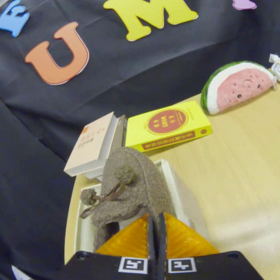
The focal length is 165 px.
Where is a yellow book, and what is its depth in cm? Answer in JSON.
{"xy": [169, 126], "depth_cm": 51.2}
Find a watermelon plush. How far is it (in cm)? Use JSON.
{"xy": [238, 85], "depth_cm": 47.3}
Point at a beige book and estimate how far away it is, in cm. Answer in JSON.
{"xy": [92, 146], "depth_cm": 50.8}
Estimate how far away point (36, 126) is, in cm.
75.3
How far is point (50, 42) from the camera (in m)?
0.499
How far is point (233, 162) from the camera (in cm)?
38.4
